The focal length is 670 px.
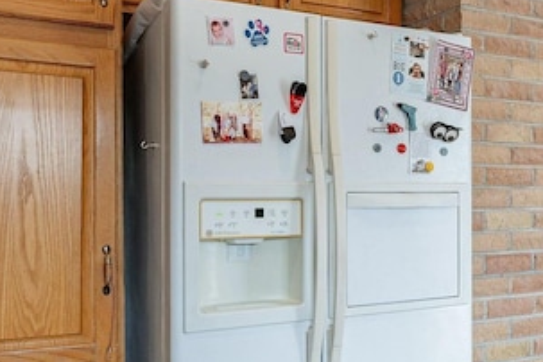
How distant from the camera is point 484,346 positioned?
2242 millimetres

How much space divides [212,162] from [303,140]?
0.81ft

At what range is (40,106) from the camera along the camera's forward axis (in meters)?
1.88

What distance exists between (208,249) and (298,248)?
233 mm

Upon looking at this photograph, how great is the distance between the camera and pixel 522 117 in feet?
7.66

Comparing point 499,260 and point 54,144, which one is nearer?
point 54,144

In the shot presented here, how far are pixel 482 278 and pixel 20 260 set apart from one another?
143 cm

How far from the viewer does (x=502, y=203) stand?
7.50 ft

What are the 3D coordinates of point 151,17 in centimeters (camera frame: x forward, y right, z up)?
(189, -31, 44)

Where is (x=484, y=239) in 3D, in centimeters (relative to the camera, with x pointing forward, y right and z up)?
(225, 74, -20)

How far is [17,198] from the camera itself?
72.7 inches

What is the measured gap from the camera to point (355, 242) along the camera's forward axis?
181cm

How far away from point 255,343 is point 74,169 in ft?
2.23

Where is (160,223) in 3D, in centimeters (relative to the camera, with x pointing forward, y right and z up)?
(177, -28, -11)

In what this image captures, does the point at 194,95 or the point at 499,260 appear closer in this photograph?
the point at 194,95

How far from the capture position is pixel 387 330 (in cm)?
183

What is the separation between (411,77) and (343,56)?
8.7 inches

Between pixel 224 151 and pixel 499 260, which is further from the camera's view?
pixel 499 260

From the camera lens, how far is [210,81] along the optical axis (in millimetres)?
1715

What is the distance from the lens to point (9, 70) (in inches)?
73.0

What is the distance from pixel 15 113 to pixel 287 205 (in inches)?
29.1
